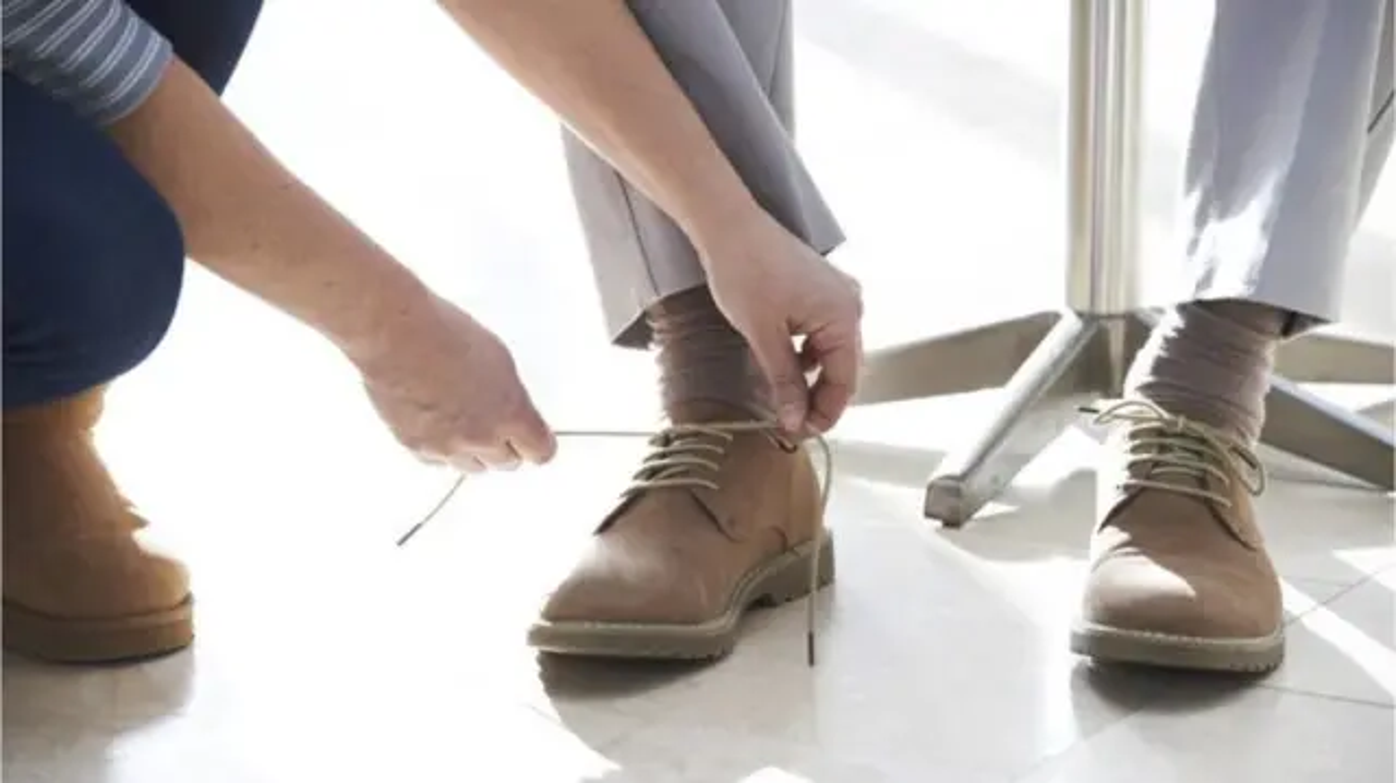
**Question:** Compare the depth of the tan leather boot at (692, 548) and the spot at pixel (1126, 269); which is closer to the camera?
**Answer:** the tan leather boot at (692, 548)

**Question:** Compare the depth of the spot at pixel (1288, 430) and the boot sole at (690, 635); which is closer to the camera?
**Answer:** the boot sole at (690, 635)

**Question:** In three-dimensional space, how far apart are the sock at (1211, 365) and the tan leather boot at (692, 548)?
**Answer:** about 32 centimeters

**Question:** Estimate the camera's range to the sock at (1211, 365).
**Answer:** about 183 centimeters

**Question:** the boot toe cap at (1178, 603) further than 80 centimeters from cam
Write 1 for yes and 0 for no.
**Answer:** 1

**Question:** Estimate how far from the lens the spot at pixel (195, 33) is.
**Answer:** about 178 centimeters

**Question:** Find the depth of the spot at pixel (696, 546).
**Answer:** about 182 centimeters

